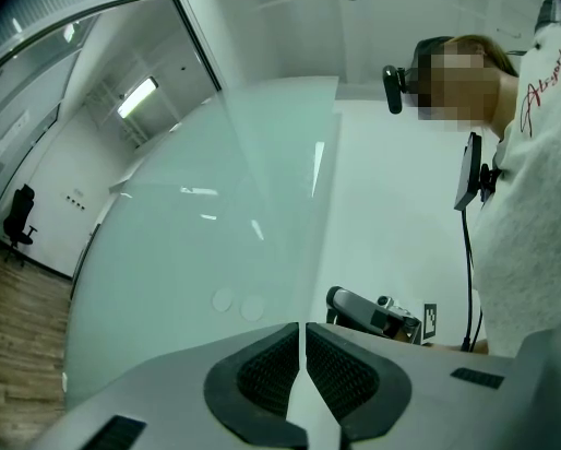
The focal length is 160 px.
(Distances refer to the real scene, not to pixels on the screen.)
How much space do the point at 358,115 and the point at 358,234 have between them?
877 millimetres

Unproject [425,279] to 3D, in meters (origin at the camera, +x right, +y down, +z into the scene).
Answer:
(0.436, 0.155, 0.370)

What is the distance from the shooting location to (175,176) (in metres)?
0.735

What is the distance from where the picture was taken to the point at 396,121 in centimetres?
79.6

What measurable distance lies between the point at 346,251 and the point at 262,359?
485 mm

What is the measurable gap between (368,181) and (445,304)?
1.722ft

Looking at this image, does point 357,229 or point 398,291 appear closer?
point 398,291

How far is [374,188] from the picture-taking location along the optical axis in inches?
23.18

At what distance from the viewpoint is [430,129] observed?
0.698 meters

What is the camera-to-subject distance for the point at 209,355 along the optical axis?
6.2 cm

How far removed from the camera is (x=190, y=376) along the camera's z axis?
0.154ft

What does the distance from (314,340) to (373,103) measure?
4.839 ft

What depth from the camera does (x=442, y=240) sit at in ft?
1.324

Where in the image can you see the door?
(192,238)

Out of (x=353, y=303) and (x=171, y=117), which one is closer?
(x=353, y=303)

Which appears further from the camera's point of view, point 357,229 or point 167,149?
point 167,149

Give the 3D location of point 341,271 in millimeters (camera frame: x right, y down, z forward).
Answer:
(185, 141, 469)

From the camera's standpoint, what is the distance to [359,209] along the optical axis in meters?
0.561
